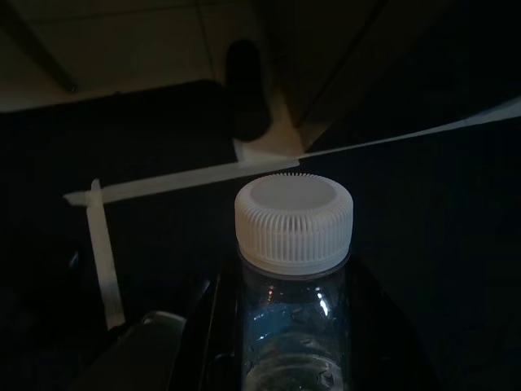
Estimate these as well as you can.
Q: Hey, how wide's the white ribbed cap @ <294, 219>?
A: 2.7cm.
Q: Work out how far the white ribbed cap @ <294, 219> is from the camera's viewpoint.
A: 6.8cm.
